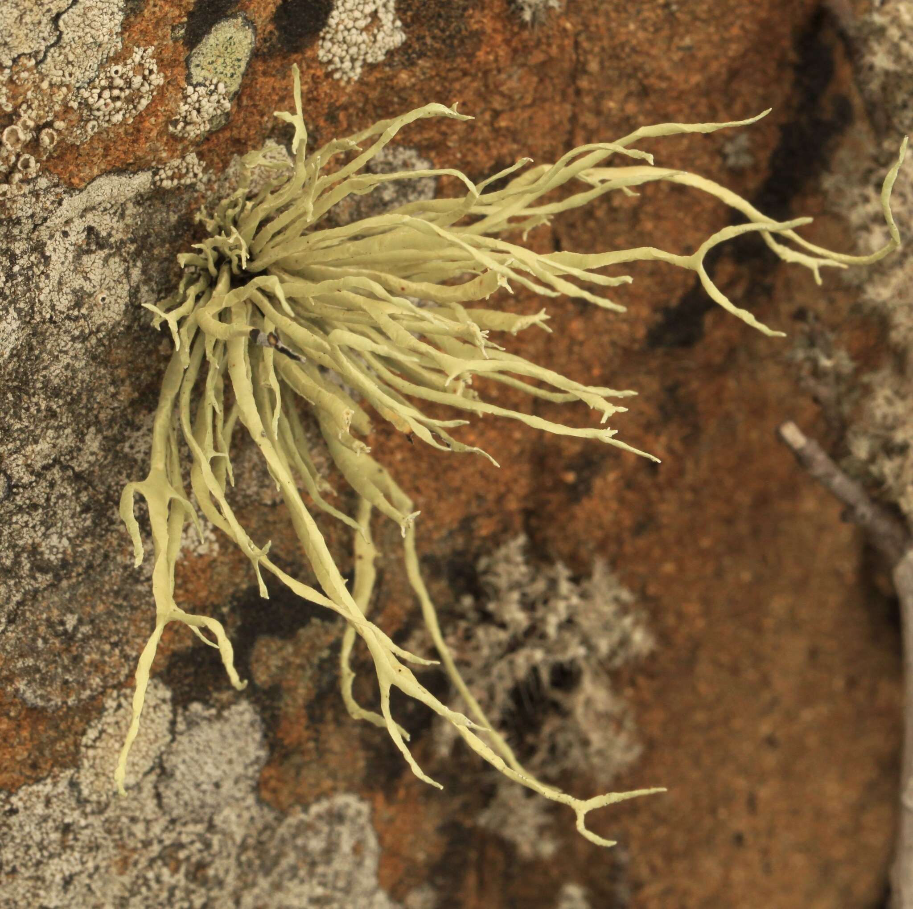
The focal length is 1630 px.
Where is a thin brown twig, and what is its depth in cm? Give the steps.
Pixel: (848, 493)
Edges: (781, 425), (905, 551)
Apparent size = sqrt((905 - 781)^2 + (551 - 425)^2) = 177 px
True size: about 1.5 cm
Depth = focal length * true size / apparent size = 1630 * 1.5 / 177 = 13.8 cm
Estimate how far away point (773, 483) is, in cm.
14.8
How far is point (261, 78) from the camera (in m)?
0.11
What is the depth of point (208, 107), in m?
0.11
